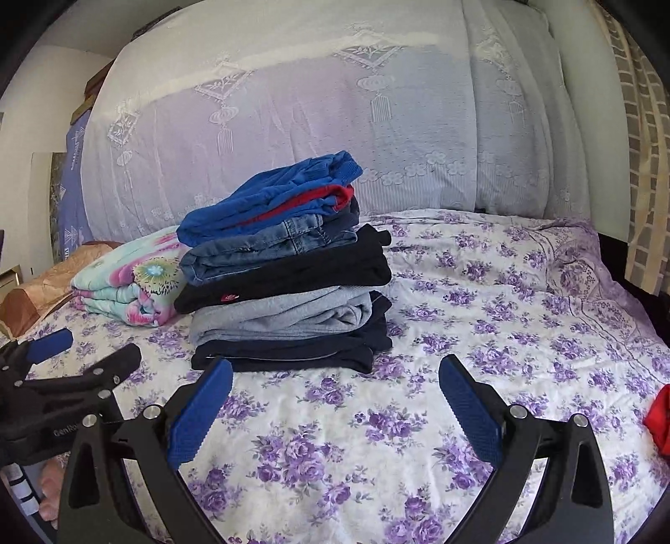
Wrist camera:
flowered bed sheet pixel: [502, 318]
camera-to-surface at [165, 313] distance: 36.1 centimetres
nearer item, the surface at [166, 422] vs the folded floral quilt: the surface at [166, 422]
